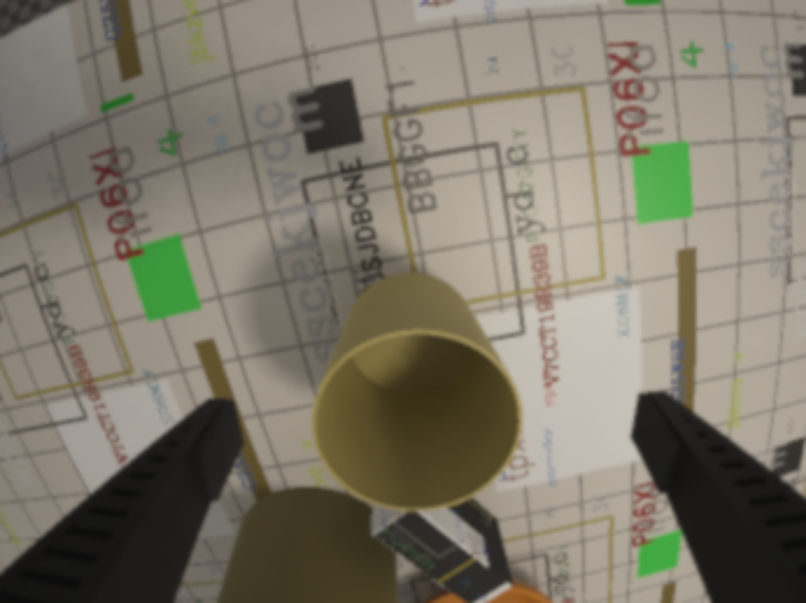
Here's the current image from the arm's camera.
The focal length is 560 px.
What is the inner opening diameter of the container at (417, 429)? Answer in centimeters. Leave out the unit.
6.9

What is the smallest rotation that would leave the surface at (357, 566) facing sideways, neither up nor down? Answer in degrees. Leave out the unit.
0

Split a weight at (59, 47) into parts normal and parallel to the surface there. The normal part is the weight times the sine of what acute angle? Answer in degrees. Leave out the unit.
90

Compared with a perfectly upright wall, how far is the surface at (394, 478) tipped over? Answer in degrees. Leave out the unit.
4

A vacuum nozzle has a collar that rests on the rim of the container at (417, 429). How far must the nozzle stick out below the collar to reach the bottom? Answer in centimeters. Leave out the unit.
8.2

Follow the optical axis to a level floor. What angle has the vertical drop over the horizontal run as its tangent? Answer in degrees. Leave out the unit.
72

